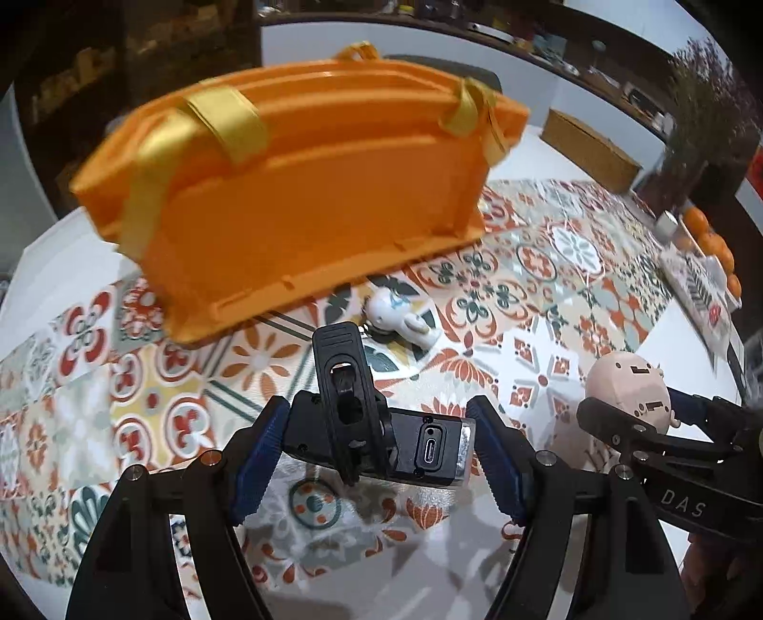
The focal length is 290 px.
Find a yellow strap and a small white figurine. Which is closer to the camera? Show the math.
Yellow strap: at (221, 110), depth ≈ 8.2 cm
Small white figurine: at (387, 311), depth ≈ 18.2 cm
Depths: 8.2 < 18.2
Answer: yellow strap
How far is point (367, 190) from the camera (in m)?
0.168
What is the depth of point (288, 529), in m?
0.133
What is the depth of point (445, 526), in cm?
14.2
